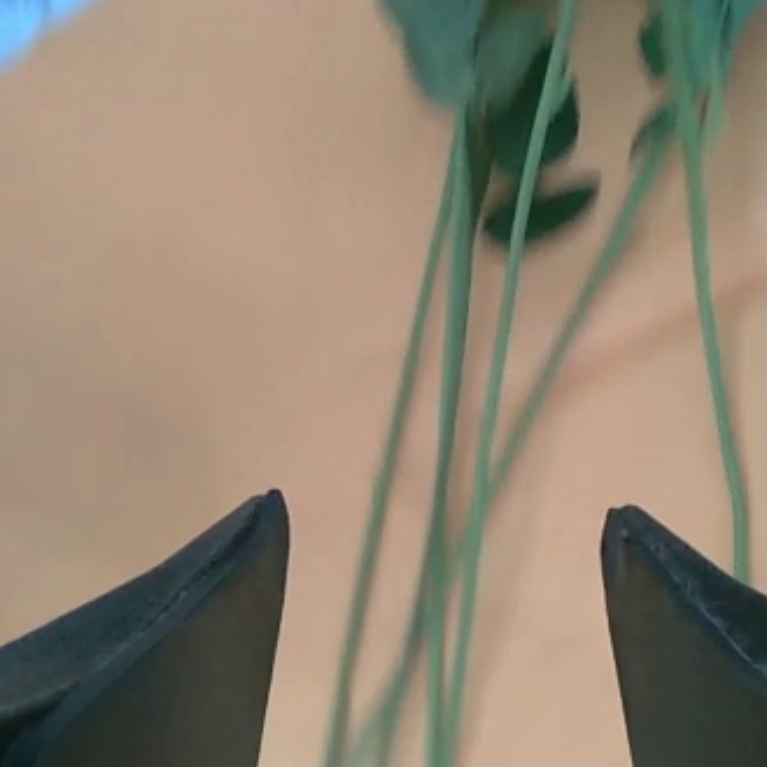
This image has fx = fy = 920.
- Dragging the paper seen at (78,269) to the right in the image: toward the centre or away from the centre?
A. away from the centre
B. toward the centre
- B. toward the centre
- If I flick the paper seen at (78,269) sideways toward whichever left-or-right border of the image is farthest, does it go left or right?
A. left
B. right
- B. right
